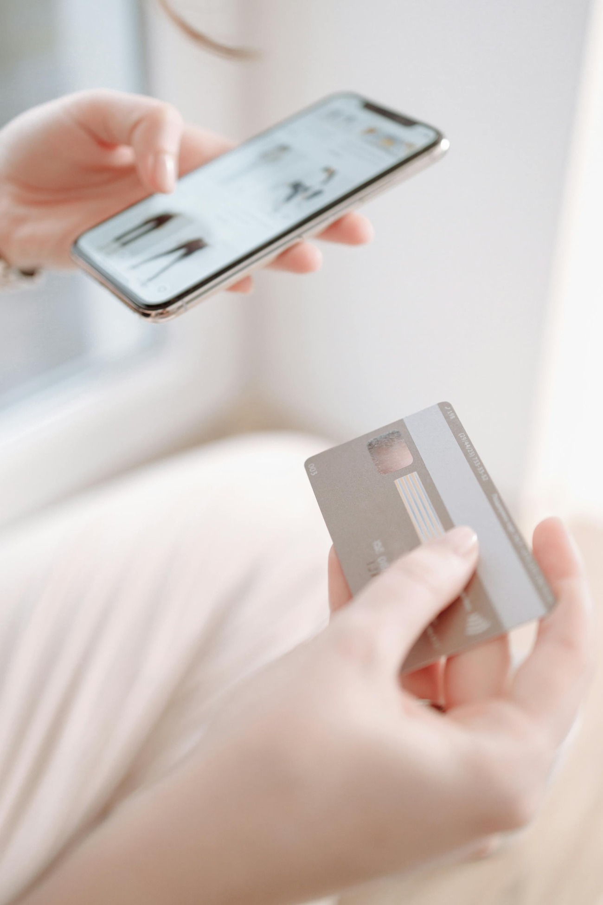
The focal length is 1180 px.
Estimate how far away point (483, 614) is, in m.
0.341
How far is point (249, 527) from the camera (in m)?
0.627
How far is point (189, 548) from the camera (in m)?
0.608
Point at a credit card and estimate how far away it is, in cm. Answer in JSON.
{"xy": [421, 508], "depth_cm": 35.5}
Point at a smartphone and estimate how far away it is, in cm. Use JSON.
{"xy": [254, 203], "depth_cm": 55.4}
